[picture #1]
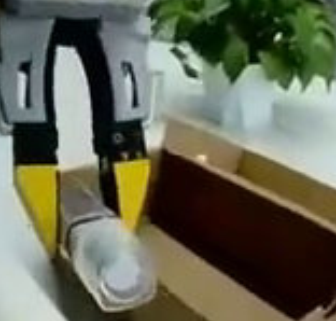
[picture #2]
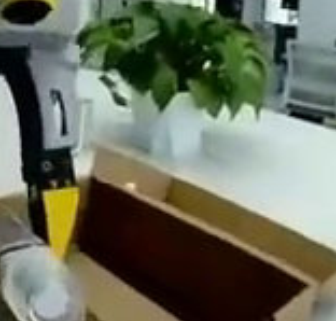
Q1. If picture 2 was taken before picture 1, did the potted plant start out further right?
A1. no

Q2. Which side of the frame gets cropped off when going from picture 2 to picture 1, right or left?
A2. right

